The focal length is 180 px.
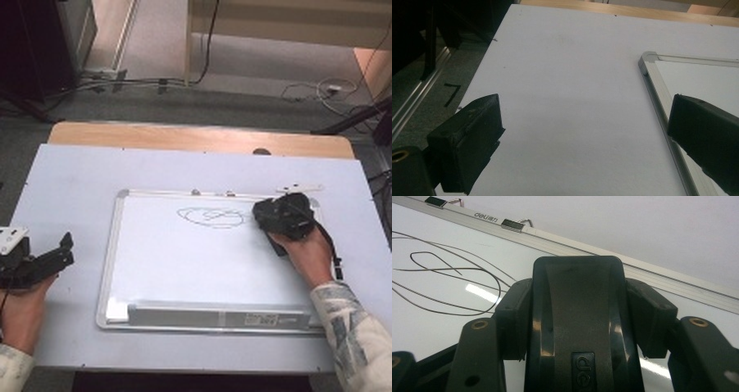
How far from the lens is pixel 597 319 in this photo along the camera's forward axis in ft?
0.27

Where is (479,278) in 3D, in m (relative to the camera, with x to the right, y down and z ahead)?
(-0.063, -0.012, 0.131)

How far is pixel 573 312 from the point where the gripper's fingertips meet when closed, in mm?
31

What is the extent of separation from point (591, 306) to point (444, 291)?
0.11 m

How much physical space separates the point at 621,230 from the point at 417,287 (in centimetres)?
17.0

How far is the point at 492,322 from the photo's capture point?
0.231 feet

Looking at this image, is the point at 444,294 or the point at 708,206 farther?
the point at 708,206

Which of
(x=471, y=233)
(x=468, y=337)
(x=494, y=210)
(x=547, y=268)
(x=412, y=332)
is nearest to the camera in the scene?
(x=468, y=337)

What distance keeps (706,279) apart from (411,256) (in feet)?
0.76

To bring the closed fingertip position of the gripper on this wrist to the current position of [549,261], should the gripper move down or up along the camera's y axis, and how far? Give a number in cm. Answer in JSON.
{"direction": "up", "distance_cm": 2.4}

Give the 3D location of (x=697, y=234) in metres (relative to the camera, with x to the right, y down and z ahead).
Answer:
(0.117, -0.053, 0.156)

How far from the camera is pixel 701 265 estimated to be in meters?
0.14

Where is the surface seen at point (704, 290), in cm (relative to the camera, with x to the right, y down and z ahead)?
(9.8, -0.2, 12.4)

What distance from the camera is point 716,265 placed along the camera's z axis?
14.2cm

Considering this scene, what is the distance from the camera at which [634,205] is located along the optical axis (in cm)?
17.2

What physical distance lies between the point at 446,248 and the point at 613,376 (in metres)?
0.15

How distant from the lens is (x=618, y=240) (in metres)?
0.15

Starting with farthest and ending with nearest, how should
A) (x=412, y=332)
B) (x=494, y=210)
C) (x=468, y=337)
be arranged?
(x=494, y=210) > (x=412, y=332) > (x=468, y=337)

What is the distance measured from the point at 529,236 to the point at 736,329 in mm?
158

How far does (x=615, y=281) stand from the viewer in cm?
9.2

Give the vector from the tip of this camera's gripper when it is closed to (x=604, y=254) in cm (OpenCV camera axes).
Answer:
(2.1, -3.6, 2.2)

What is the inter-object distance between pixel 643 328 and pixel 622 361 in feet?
0.06

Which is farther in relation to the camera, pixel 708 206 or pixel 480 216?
pixel 708 206

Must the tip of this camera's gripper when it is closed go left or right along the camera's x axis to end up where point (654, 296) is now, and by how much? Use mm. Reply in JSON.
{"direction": "right", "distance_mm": 30}

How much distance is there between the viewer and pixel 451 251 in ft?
0.46

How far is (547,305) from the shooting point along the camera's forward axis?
3.32 inches

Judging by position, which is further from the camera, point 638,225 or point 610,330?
point 638,225
